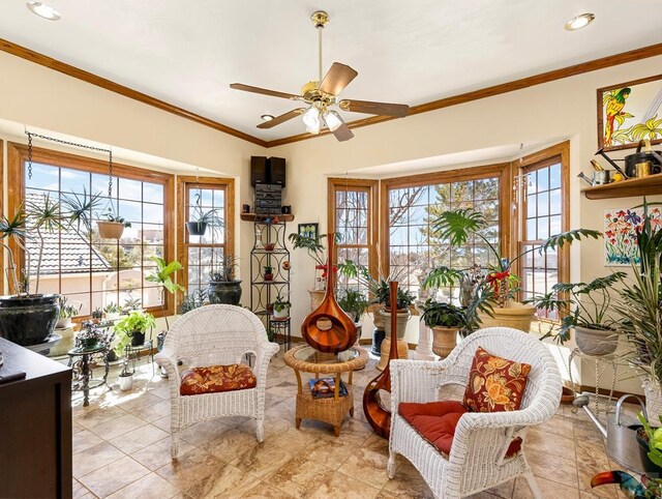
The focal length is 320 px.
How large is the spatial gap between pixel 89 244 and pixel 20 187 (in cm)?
80

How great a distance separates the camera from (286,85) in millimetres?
3209

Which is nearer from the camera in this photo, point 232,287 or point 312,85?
point 312,85

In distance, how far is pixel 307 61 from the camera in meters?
2.81

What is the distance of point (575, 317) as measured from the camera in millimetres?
2598

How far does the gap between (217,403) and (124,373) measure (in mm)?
1539

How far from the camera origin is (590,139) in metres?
2.92

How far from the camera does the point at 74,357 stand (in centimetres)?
313

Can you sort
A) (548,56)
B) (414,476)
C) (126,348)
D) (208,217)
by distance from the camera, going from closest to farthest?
(414,476), (548,56), (126,348), (208,217)

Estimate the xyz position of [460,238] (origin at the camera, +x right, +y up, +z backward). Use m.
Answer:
(1.20, 0.10, -2.99)

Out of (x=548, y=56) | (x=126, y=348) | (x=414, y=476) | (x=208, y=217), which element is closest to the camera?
(x=414, y=476)

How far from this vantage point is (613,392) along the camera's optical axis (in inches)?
114

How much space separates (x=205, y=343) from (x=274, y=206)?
2522 millimetres

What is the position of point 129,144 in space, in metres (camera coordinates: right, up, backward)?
(-2.11, 1.10, -3.41)

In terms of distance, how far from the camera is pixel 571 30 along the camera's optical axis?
8.04 ft

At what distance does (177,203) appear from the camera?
436cm

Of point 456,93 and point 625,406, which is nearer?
point 625,406

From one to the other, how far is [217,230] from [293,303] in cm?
148

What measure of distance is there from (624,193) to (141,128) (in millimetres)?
4697

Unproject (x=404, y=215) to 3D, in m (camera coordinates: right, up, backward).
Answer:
(1.03, 0.47, -4.50)

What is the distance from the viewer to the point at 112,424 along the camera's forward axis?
2496 millimetres

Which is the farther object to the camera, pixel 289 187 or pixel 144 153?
pixel 289 187

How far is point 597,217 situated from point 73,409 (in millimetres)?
4819
